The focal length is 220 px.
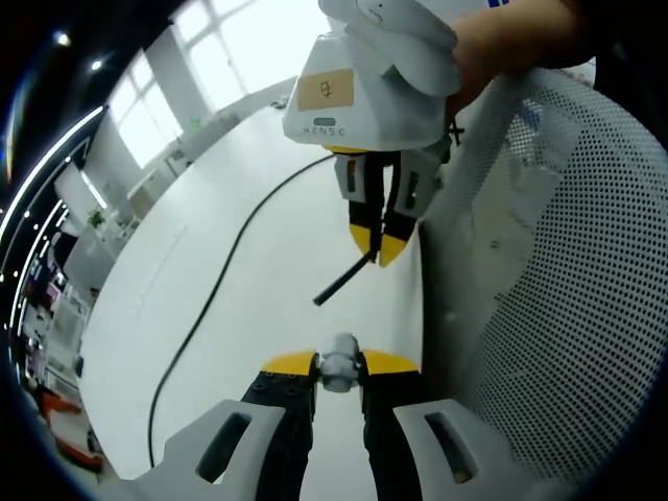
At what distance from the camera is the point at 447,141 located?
10.3 centimetres

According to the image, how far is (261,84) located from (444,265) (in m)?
2.72

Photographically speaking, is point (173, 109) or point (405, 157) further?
point (173, 109)

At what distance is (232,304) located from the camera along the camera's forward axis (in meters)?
0.29

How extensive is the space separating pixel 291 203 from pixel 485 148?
33.6 cm

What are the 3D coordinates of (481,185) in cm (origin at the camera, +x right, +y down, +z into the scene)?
(13.7, -6.5, 17.2)

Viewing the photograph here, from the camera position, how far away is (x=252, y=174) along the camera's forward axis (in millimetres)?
567

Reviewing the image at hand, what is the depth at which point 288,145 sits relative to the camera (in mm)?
638

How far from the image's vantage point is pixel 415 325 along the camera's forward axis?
0.674 feet

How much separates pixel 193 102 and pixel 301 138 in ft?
10.97

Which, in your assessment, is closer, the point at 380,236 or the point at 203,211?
the point at 380,236

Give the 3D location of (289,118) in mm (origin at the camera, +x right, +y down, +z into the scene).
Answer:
(-20, -56, 79)

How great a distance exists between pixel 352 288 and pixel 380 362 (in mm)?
163

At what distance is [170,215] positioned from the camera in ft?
2.05

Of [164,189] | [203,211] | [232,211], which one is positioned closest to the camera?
[232,211]

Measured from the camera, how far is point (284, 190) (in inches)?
17.56

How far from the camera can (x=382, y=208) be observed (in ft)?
0.58
